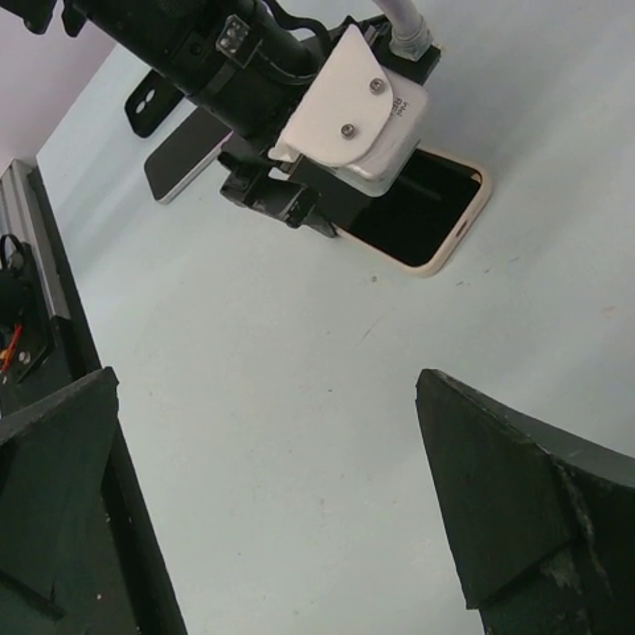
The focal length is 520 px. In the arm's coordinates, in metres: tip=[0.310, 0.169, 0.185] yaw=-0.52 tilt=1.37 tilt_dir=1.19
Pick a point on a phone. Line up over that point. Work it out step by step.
Phone: at (192, 146)
Going straight down, the gripper lands at: (453, 463)
Offset right in the picture ≈ -0.198 m
Offset up in the picture ≈ 0.319 m
Picture right, in the arm's axes = (cos(yaw), sin(yaw)) = (cos(-0.52), sin(-0.52)) = (0.868, -0.497)
Picture up, in the arm's axes = (-sin(yaw), cos(yaw)) = (0.497, 0.868)
Move = offset right × picture right + offset up × picture up = -0.198 × (0.868, -0.497) + 0.319 × (0.497, 0.868) = (-0.013, 0.375) m
New position = tip + move = (0.310, 0.169) + (-0.013, 0.375) = (0.297, 0.544) m
Length of the move = √((-0.013)² + 0.375²) = 0.375 m
Lined up to begin with (within 0.02 m)? 0.375 ≥ 0.02, so no
